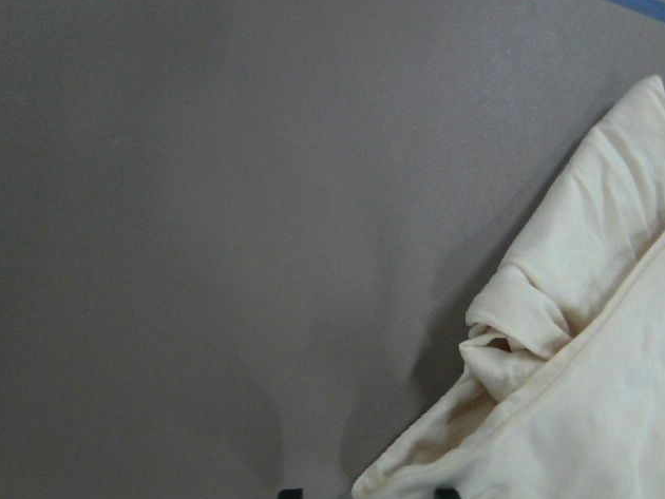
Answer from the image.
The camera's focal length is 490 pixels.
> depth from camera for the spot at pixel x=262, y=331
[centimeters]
Looks like 17.5 cm.
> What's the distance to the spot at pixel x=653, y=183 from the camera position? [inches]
Roughly 7.6 in.
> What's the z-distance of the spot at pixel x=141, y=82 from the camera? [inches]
Maybe 7.2 in.
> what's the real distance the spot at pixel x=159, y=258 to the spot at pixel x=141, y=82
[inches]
My estimate is 2.6 in.
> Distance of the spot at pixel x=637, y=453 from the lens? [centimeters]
About 16.5 cm.
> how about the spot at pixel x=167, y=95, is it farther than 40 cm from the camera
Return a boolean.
false
